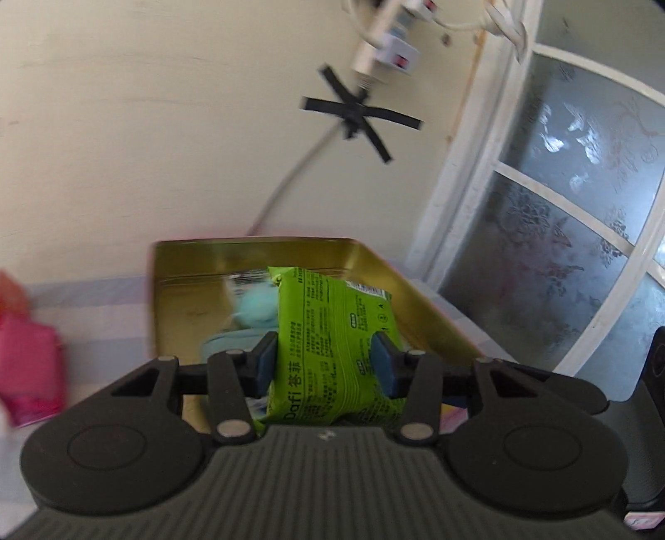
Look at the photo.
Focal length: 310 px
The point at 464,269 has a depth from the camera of 63 centimetres.
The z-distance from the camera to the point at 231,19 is 26 centimetres.
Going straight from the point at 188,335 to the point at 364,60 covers 40 centimetres.
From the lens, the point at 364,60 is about 35 centimetres away.
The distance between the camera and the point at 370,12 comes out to 32 centimetres.
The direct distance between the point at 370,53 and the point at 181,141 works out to 26 centimetres.
